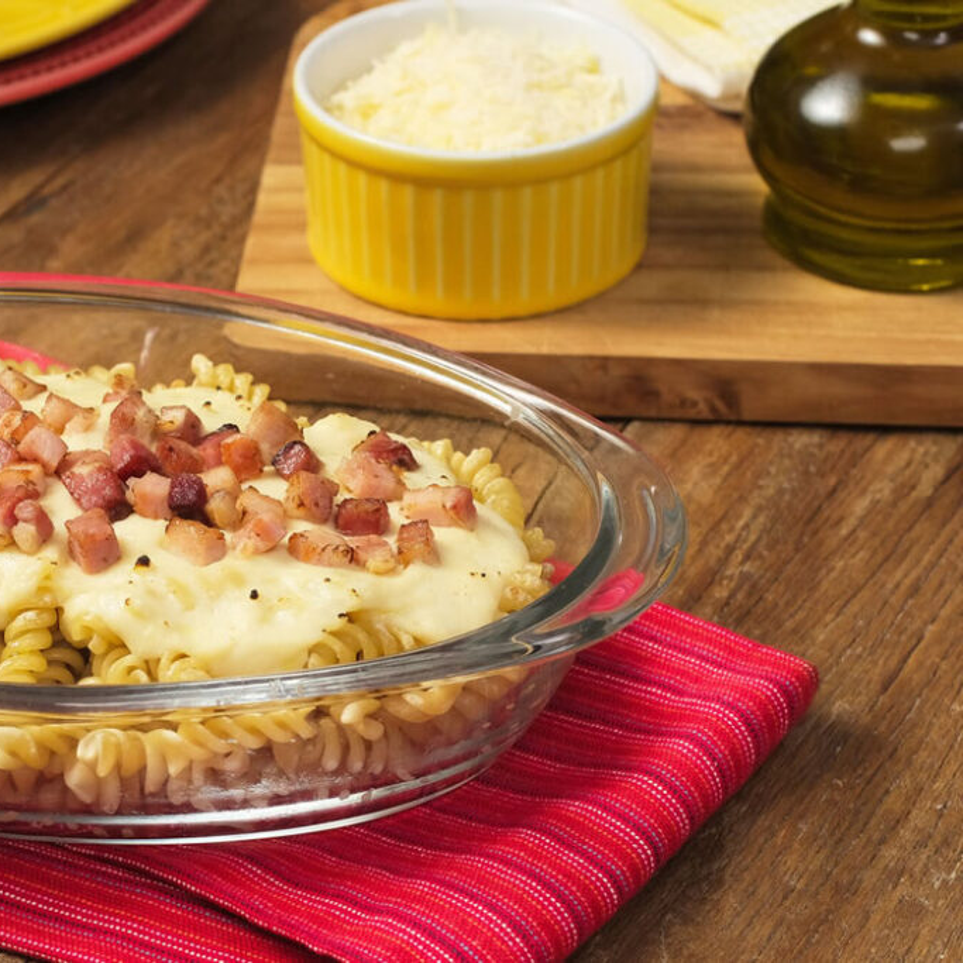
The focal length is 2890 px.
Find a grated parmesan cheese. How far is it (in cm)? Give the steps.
Location: (480, 92)
Endpoints: (329, 100), (621, 88)
Apparent size = sqrt((621 - 329)^2 + (100 - 88)^2) = 292 px
Actual size ≈ 7.6 cm
Distance from the camera = focal length * actual size / apparent size = 2890 * 7.6 / 292 = 75.2 cm
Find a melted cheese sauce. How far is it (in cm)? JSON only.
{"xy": [14, 584], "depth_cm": 58.4}
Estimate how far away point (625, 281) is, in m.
0.759
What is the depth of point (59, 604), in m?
0.584
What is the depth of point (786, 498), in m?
0.693
